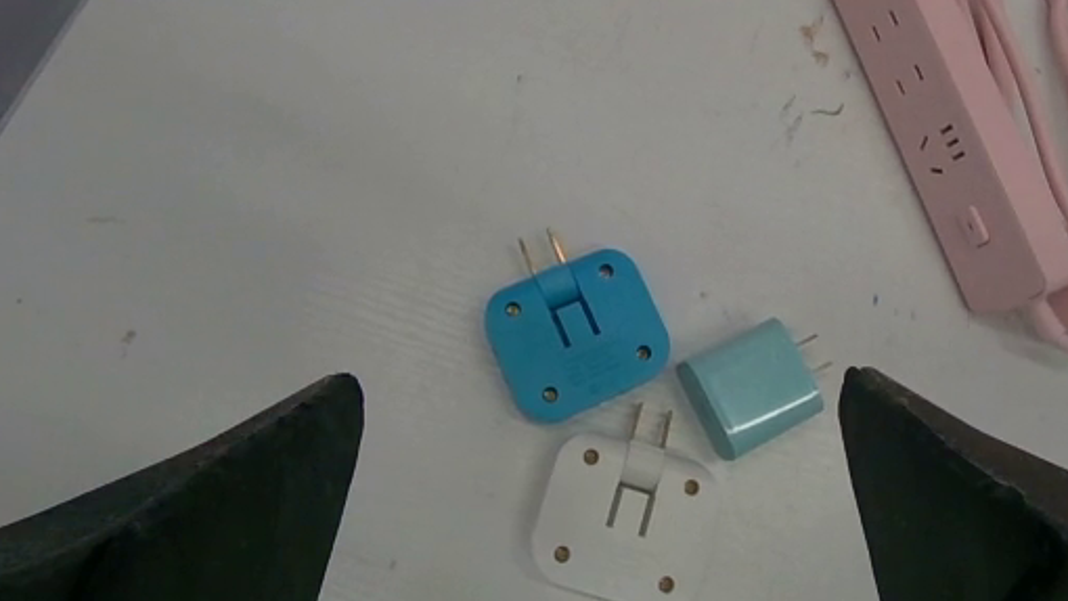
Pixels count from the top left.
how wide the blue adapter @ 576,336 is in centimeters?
6 centimetres.
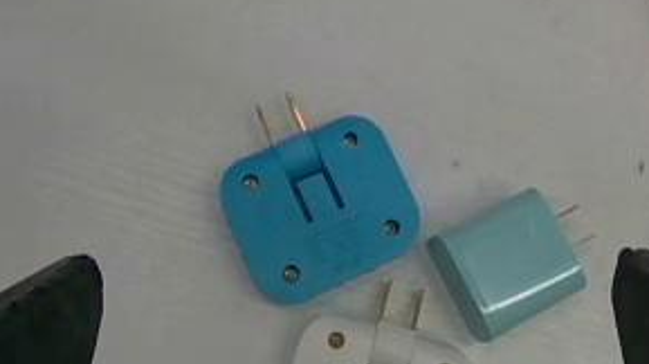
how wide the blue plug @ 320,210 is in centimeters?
6 centimetres.
